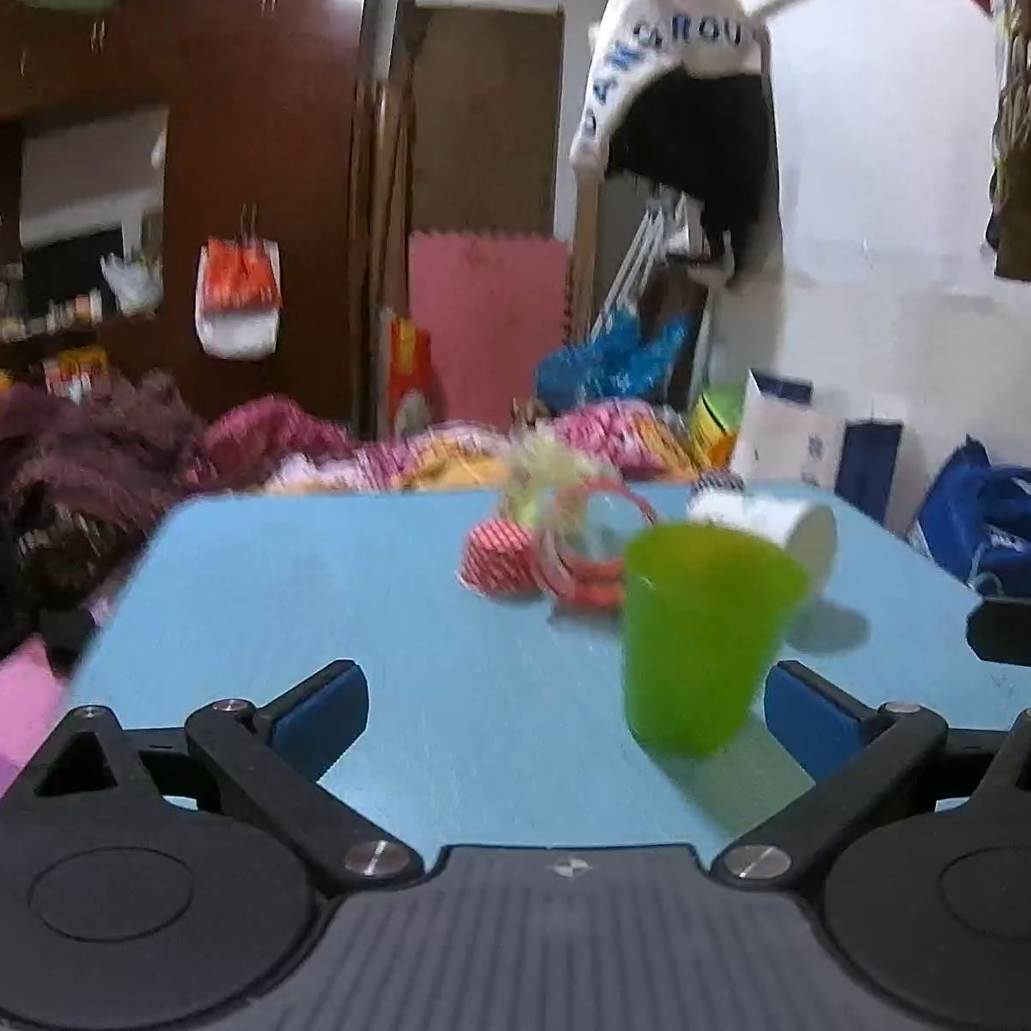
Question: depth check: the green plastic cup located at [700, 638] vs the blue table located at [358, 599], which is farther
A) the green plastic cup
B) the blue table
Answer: B

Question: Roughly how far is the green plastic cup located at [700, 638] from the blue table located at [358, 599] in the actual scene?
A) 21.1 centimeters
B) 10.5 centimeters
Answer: A

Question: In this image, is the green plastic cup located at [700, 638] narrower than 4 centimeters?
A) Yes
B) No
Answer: B

